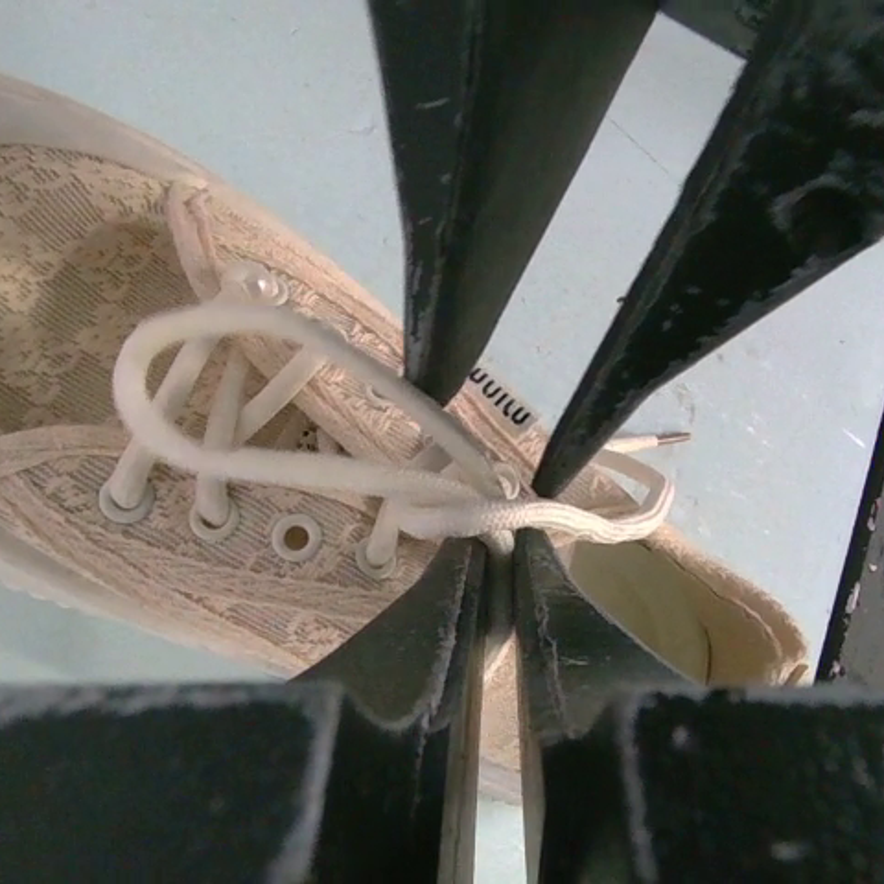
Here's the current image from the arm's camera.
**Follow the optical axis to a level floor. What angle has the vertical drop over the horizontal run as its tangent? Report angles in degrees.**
~63°

